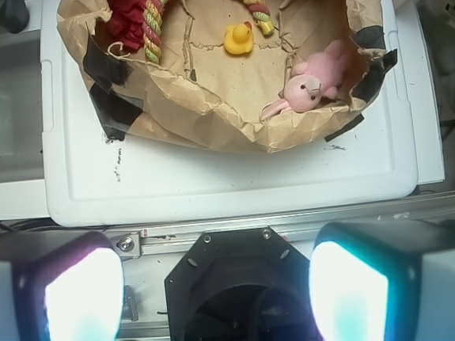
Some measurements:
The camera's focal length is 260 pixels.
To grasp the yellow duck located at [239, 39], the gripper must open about 0.033 m.
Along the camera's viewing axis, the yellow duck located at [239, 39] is 0.283 m out.
